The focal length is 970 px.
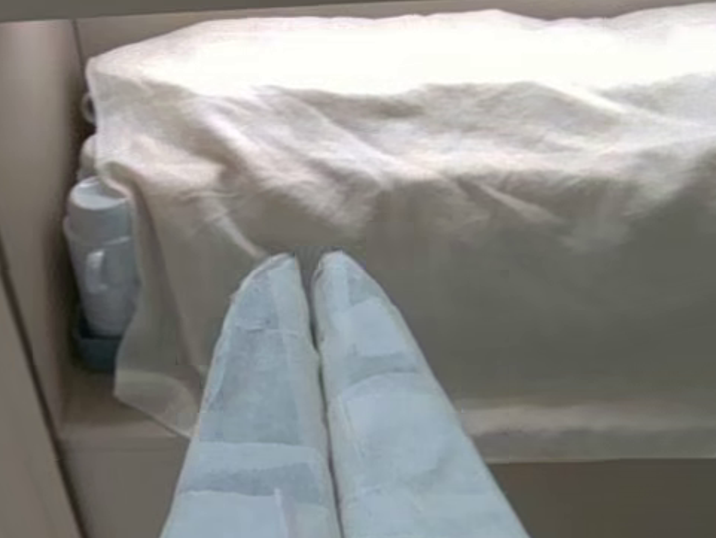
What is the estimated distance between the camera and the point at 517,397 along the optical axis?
2.844 ft

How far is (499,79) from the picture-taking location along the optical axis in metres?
0.882

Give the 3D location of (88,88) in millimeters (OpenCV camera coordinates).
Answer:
(-252, -169, 895)

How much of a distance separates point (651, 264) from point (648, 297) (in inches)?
1.12

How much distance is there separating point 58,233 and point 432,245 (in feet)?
1.071

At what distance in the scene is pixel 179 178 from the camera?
0.825 meters

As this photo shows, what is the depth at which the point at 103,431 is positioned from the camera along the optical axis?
844 millimetres

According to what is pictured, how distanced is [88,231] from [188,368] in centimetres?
14.9

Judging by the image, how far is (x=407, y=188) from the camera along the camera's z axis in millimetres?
836

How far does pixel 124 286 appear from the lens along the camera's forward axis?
828 millimetres

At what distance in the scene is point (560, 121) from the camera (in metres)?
0.869

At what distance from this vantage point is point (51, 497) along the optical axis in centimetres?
85.8

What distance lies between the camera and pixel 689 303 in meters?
0.857

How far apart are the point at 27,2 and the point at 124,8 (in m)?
0.059

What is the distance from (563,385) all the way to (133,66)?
48.1 cm

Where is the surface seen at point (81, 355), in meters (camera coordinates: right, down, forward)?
(-0.257, 0.079, 0.874)

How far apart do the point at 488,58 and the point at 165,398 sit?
417mm

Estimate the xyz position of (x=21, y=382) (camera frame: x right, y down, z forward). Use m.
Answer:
(-0.275, 0.092, 0.762)
